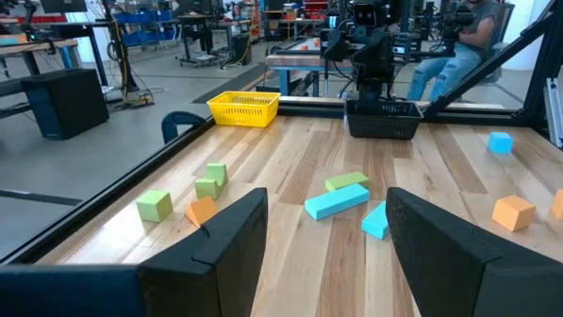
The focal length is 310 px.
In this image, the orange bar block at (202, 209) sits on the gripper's left.
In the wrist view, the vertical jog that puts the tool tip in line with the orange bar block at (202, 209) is 15.0 cm down.
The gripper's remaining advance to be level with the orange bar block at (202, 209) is 24.4 cm.
